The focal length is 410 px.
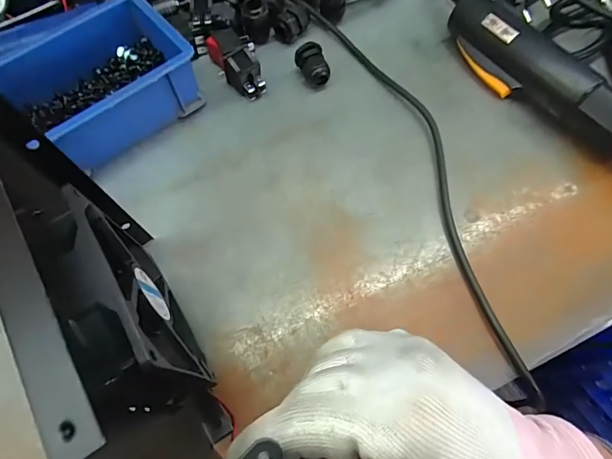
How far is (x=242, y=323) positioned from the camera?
263 mm

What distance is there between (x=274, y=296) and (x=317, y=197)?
8.1 centimetres

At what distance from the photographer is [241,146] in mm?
333

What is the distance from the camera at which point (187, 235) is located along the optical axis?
0.297m

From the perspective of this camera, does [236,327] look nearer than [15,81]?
Yes

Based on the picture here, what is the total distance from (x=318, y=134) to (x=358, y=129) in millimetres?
33

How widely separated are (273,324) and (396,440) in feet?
0.456

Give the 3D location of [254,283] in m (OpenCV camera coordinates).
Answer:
(-0.035, 0.037, 0.279)

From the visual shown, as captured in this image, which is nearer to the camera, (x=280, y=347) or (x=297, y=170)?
(x=280, y=347)

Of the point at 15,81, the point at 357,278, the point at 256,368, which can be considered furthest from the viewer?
the point at 15,81

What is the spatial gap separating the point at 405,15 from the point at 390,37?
0.110 ft

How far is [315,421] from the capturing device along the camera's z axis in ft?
0.474

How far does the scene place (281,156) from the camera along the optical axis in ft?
1.066

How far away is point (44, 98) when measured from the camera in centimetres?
33.5

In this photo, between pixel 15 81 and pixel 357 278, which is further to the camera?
pixel 15 81

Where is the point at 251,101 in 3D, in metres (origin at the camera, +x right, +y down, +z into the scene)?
(-0.046, -0.109, 0.348)

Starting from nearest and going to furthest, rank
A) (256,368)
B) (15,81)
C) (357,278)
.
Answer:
(256,368)
(357,278)
(15,81)

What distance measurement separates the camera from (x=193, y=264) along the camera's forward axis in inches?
11.18

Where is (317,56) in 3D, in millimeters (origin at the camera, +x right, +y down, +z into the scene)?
(10, -145, 341)

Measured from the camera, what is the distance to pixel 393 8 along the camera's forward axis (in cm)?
39.6

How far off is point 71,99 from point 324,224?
23.6 cm

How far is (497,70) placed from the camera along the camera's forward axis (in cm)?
33.3
